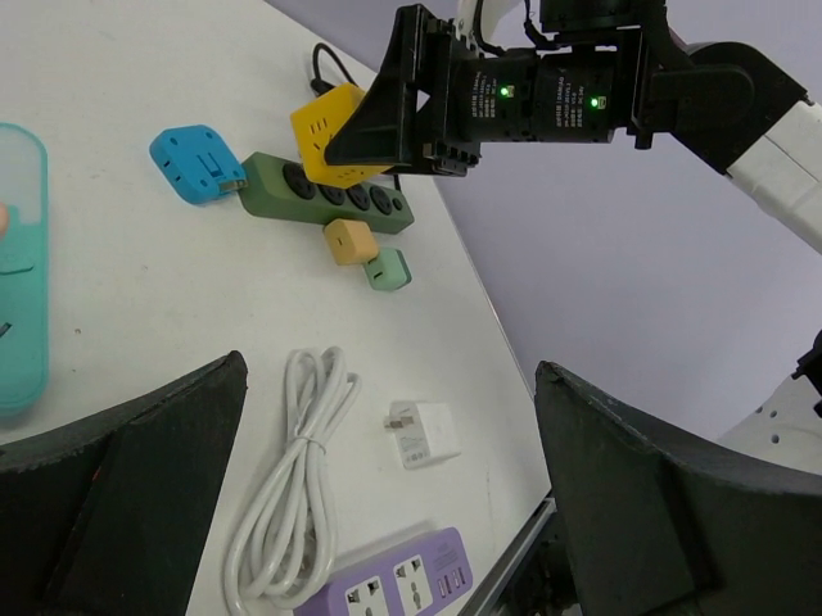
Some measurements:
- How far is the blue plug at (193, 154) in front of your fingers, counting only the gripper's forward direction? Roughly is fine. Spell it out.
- two hundred forty-six millimetres
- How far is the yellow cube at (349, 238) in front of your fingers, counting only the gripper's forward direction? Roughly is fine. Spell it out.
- two hundred eighty-two millimetres
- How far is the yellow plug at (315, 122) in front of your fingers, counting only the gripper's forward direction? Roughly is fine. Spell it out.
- two hundred eighty-three millimetres
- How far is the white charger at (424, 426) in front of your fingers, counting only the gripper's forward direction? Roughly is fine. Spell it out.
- one hundred twenty-two millimetres
